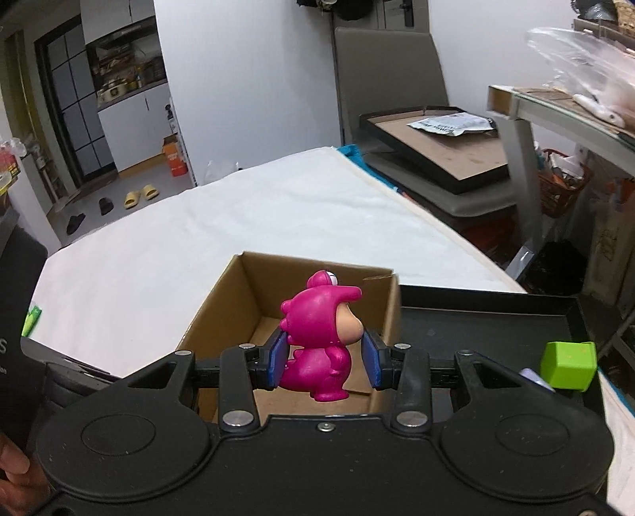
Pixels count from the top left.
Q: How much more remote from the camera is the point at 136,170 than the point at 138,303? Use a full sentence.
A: From the viewpoint, the point at 136,170 is farther than the point at 138,303 by approximately 180 centimetres.
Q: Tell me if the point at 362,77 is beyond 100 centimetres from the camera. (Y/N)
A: N
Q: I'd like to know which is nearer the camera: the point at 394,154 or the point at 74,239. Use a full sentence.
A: Comparing how far the point at 394,154 and the point at 74,239 are from the camera, the nearer is the point at 394,154.
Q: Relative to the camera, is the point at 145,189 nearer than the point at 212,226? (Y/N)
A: N
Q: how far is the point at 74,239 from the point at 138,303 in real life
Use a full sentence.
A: The segment joining the point at 138,303 and the point at 74,239 has a length of 183 centimetres.
